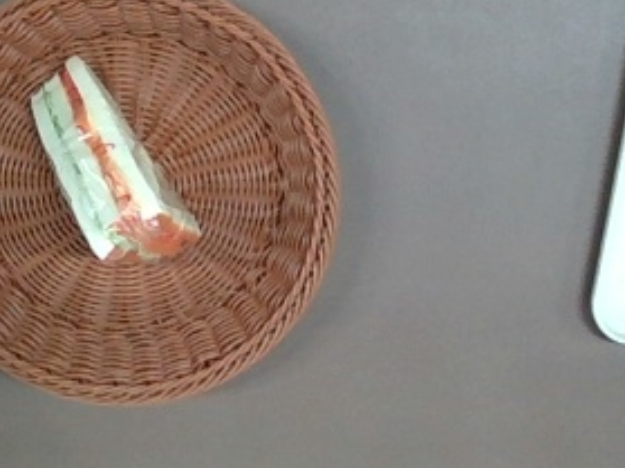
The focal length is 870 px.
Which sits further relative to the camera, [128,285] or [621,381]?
[621,381]

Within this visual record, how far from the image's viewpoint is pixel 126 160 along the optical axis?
0.55 meters

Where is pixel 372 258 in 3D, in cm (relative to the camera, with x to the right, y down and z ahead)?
(4.5, 1.8, 66.0)

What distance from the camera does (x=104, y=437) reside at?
2.163ft

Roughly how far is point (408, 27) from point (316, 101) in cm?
10.5

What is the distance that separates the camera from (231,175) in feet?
2.06

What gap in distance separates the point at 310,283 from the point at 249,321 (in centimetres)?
5.3

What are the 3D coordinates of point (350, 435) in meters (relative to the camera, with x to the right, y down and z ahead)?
(0.029, 0.156, 0.680)

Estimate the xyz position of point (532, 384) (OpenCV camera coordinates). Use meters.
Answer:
(0.170, 0.117, 0.689)

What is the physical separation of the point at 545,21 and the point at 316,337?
0.950 feet

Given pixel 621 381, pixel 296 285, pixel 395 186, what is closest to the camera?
pixel 296 285

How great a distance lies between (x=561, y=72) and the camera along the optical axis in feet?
2.14

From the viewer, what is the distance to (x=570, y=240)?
2.212 feet

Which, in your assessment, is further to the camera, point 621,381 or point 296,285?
point 621,381

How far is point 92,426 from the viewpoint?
657mm

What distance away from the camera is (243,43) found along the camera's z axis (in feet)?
1.91

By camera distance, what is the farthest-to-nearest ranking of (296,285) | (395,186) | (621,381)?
(621,381) → (395,186) → (296,285)

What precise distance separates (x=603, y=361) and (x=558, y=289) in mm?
69

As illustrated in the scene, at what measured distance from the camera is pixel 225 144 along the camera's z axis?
62.3 centimetres

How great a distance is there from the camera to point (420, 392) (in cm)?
68.1

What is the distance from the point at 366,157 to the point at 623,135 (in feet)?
0.64

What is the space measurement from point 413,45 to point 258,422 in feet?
1.00
